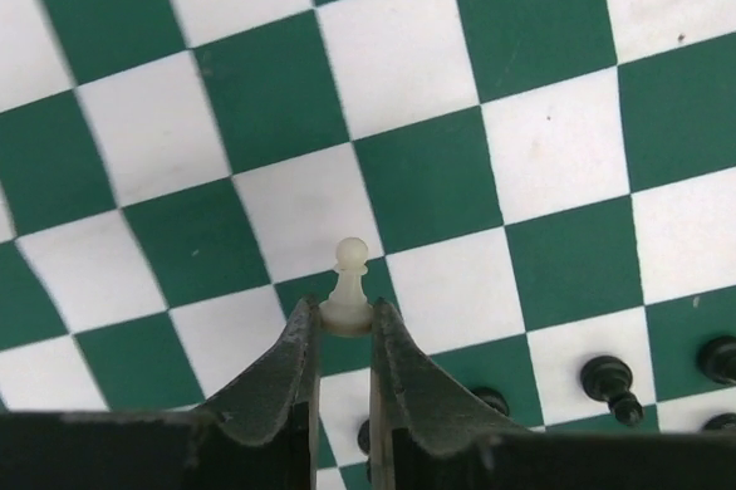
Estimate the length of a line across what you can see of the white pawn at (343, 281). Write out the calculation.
True span ≈ 2.4 cm
Edge pixels: (340, 242), (348, 336)
Span in pixels = √((348 − 340)² + (336 − 242)²) = 94 px
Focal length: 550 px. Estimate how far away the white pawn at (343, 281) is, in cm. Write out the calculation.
Distance from the camera = focal length × true span ÷ span in pixels = 550 × 2.4 ÷ 94 = 14.0 cm
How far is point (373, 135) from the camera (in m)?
0.156
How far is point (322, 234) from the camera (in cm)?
16.7
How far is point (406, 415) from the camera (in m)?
0.076
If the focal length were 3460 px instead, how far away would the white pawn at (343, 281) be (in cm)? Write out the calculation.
Distance from the camera = focal length × true span ÷ span in pixels = 3460 × 2.4 ÷ 94 = 88.3 cm
